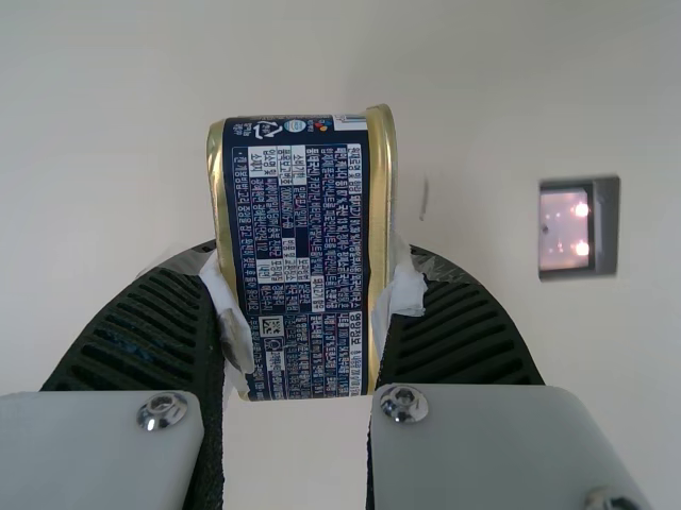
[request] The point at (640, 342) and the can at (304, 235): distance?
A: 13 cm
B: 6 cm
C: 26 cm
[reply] C
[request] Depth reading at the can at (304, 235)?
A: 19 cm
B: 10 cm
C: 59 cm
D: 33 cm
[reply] B
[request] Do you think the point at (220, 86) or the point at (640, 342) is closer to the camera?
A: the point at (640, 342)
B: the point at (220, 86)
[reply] B
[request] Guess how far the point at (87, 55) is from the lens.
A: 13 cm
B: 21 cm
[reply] B
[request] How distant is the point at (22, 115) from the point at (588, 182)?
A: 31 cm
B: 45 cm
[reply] A
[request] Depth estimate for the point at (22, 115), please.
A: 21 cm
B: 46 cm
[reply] A
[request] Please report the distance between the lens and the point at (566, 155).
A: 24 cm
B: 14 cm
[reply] A
